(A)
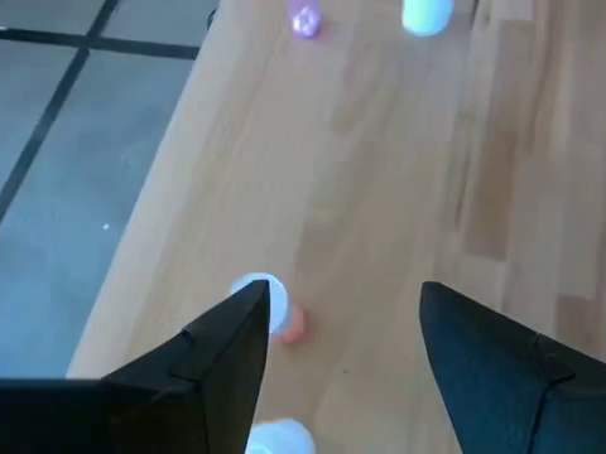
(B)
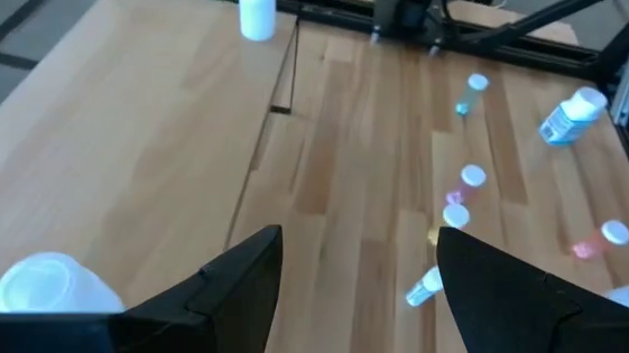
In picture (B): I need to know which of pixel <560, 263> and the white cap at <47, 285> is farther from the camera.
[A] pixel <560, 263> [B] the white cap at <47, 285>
[A] pixel <560, 263>

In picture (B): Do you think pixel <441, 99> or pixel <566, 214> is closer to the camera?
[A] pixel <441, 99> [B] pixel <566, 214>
[B] pixel <566, 214>

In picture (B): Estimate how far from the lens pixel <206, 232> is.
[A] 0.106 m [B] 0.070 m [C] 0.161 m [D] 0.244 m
[D] 0.244 m

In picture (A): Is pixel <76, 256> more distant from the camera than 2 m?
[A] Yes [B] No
[B] No

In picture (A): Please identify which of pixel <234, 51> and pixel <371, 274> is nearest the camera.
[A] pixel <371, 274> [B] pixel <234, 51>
[A] pixel <371, 274>

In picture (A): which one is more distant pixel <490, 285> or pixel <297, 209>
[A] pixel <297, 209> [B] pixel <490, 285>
[B] pixel <490, 285>

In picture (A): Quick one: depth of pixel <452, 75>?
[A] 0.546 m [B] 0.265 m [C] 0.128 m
[B] 0.265 m

